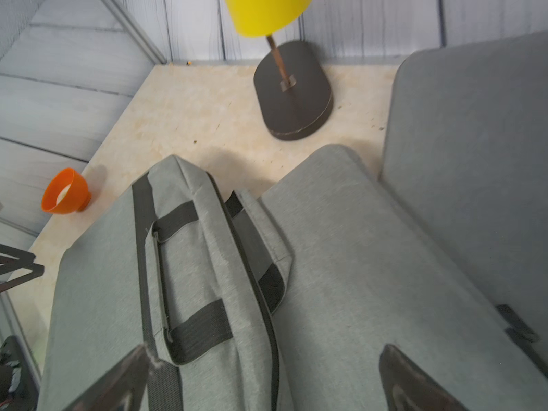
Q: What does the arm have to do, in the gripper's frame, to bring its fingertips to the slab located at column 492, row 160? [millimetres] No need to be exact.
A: Right 211 mm, up 34 mm, forward 153 mm
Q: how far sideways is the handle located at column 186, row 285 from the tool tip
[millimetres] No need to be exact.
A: Left 85 mm
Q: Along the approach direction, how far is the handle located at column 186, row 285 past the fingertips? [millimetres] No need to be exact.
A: 123 mm
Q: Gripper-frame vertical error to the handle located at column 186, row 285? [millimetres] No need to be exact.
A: Down 84 mm
